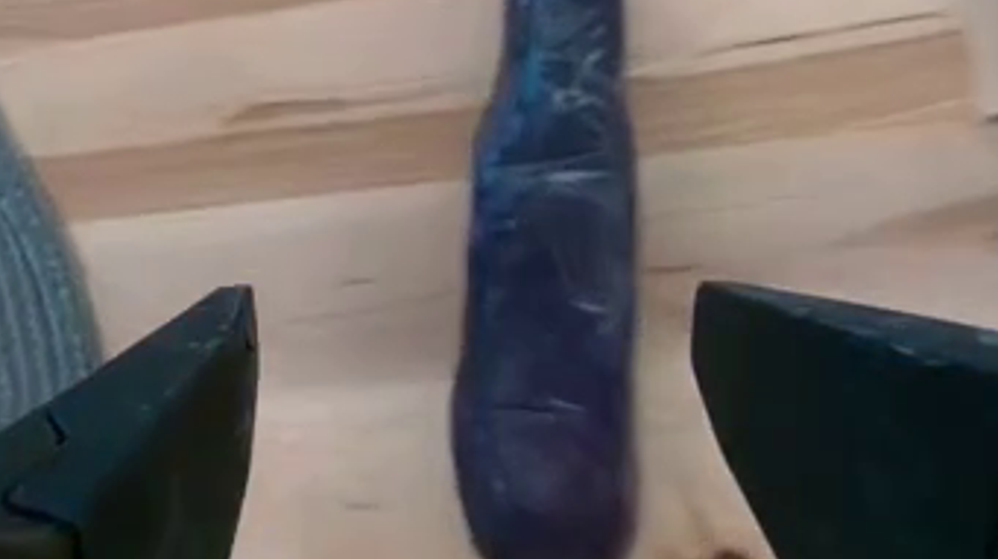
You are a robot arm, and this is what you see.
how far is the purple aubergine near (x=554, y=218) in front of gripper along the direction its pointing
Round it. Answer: About 7 cm
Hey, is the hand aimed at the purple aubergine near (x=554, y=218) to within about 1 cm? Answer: Nope
